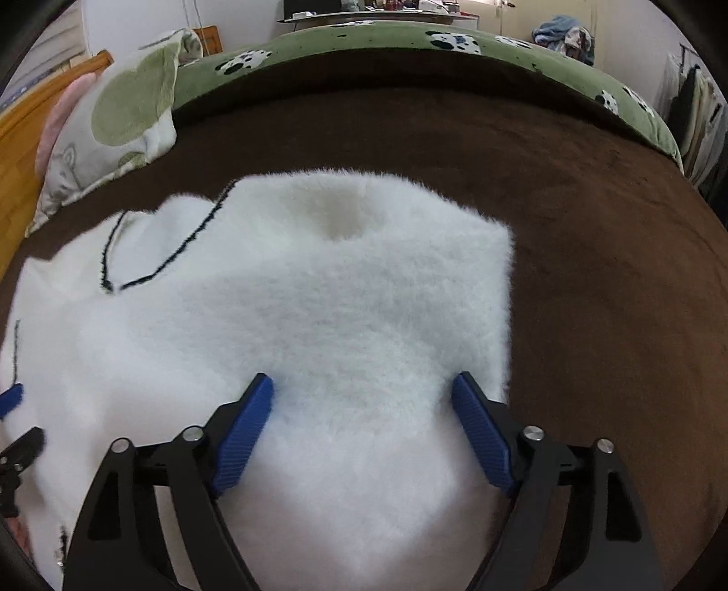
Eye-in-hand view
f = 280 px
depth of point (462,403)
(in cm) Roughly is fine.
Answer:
10
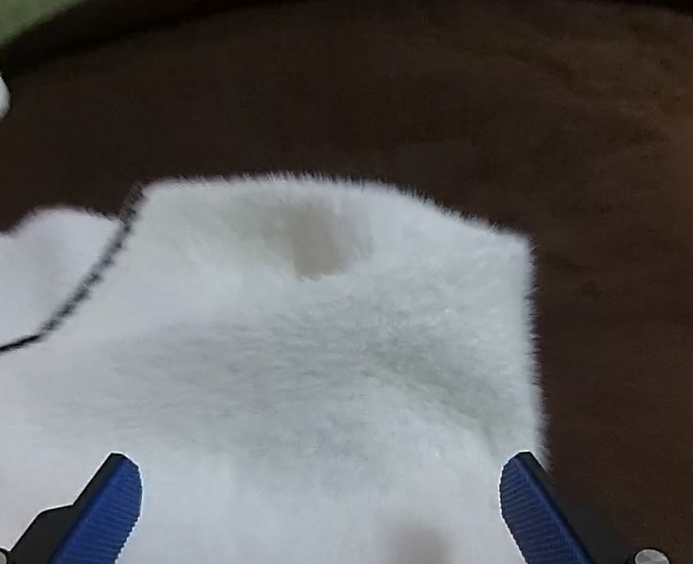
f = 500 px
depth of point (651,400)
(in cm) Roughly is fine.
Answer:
18
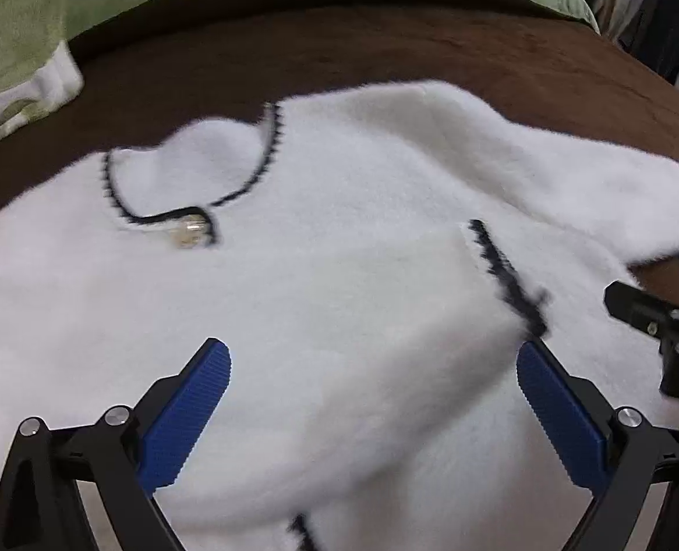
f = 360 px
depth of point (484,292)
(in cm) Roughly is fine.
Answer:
18
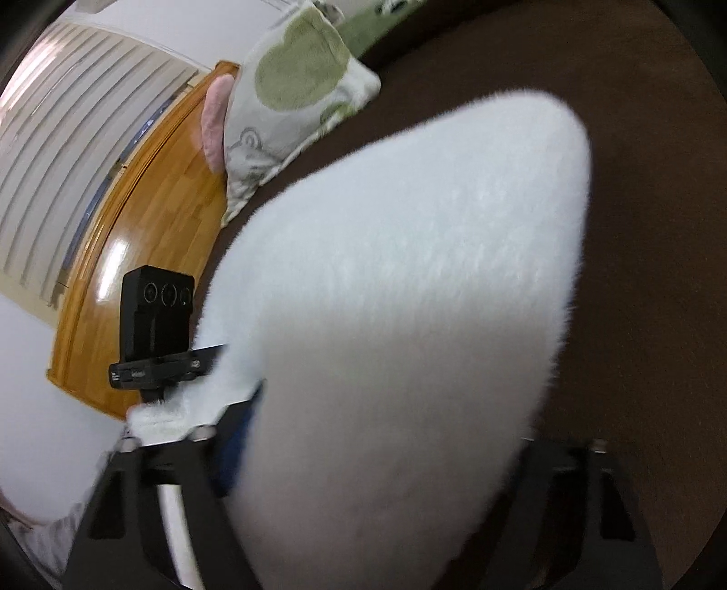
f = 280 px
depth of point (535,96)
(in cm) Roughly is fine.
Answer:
10
